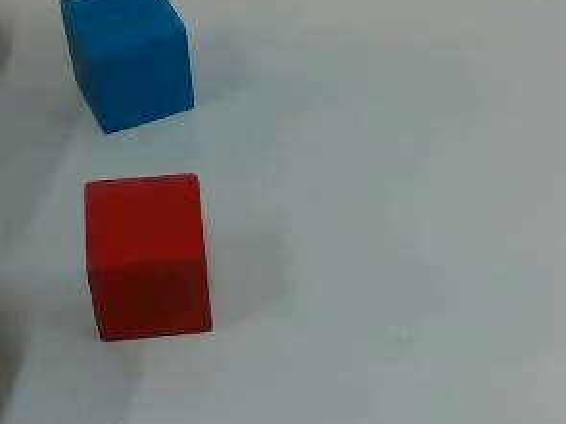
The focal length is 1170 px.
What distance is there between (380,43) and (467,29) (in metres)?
0.047

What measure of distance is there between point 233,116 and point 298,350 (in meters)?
0.155

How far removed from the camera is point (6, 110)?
1.976ft

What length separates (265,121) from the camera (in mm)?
592

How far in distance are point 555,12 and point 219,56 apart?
182 millimetres

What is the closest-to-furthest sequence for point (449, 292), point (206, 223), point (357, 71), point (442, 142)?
point (449, 292)
point (206, 223)
point (442, 142)
point (357, 71)

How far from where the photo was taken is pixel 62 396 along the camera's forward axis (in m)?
0.471

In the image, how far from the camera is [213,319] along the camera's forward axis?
1.640 ft

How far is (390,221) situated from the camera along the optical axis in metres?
0.540

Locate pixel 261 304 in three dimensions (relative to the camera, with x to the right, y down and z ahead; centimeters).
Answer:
(-0.9, 4.0, 50.5)

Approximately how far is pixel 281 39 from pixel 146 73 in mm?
98

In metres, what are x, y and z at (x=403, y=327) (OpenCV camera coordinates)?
(0.051, 0.049, 0.494)

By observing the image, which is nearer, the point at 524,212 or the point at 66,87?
the point at 524,212

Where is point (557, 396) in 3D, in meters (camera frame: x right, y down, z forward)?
(0.110, 0.074, 0.467)

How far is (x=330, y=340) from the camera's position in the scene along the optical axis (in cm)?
49.0

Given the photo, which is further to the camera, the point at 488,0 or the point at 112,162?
the point at 488,0

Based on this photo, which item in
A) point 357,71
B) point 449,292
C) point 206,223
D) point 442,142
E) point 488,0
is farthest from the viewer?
point 488,0

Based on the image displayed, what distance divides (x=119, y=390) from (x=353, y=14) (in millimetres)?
276

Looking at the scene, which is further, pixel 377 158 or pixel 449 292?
pixel 377 158

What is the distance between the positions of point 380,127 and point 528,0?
0.132 meters

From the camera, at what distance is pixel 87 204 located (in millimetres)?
485

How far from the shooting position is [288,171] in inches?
22.26

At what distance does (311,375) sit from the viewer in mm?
477
